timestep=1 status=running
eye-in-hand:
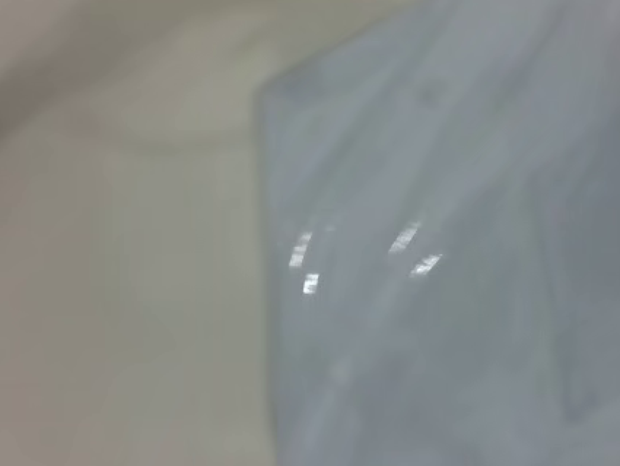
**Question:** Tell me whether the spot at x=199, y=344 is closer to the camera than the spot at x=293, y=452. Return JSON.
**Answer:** {"value": false}

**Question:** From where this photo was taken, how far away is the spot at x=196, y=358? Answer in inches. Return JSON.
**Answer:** {"value_in": 13.4}

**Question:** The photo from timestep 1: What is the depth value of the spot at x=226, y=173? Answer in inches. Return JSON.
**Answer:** {"value_in": 14.9}

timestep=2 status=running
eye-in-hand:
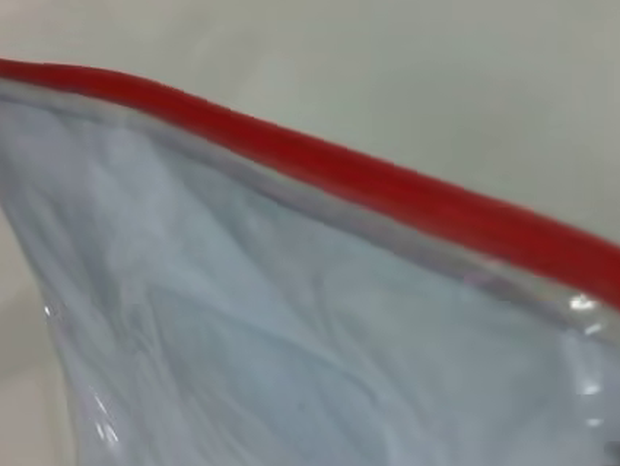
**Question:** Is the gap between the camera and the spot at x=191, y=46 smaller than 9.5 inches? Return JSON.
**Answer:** {"value": false}

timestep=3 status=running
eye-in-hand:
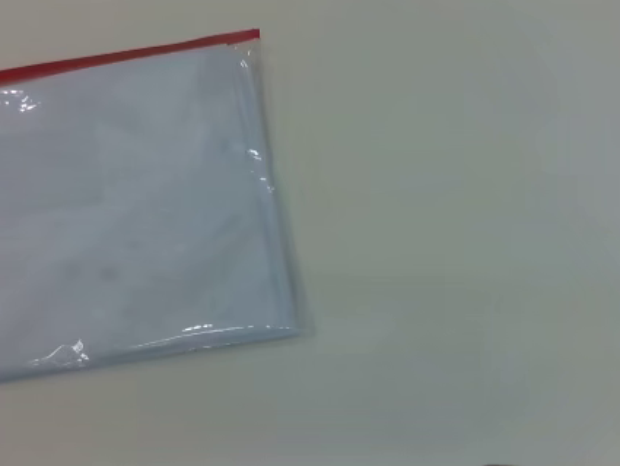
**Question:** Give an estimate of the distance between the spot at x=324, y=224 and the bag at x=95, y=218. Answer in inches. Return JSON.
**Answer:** {"value_in": 5.6}

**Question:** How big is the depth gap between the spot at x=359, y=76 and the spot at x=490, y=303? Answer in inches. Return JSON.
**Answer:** {"value_in": 4.0}

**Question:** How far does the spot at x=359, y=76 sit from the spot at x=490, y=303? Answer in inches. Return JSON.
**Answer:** {"value_in": 7.8}

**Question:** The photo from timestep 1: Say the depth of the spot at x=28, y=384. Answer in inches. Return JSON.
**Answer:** {"value_in": 15.4}

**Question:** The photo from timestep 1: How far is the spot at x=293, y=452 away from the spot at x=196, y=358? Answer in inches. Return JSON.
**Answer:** {"value_in": 2.9}

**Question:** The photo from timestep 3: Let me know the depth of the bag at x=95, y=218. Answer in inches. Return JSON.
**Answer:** {"value_in": 22.2}

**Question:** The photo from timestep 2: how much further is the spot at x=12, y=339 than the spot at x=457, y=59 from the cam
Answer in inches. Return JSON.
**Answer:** {"value_in": 3.3}

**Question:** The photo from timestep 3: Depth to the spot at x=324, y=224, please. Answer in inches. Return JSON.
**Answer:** {"value_in": 22.2}

